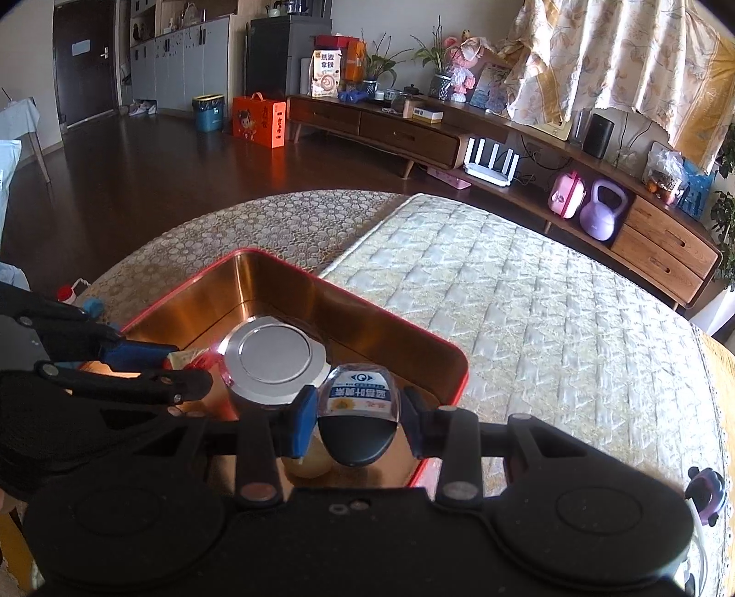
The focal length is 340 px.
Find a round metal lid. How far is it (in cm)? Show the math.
Position in the image: (271, 359)
Edges: (225, 372), (324, 347)
Span in pixels = sqrt((324 - 225)^2 + (372 - 347)^2) = 102 px
True span ≈ 6.5 cm
Distance from the camera = focal length * true span / span in pixels = 340 * 6.5 / 102 = 21.7 cm
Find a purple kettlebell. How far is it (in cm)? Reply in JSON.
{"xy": [596, 216], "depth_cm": 117.5}
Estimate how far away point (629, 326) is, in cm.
32.6
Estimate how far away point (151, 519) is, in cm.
4.2
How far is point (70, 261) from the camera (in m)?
1.044
